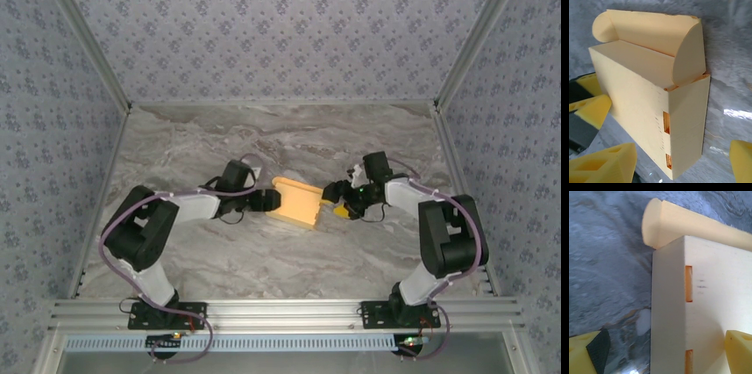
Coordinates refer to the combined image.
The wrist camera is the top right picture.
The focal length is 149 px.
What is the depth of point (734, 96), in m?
0.108
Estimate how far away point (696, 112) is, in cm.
12.3
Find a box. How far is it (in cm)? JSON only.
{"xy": [646, 99], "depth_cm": 11.7}
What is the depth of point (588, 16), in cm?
25.9
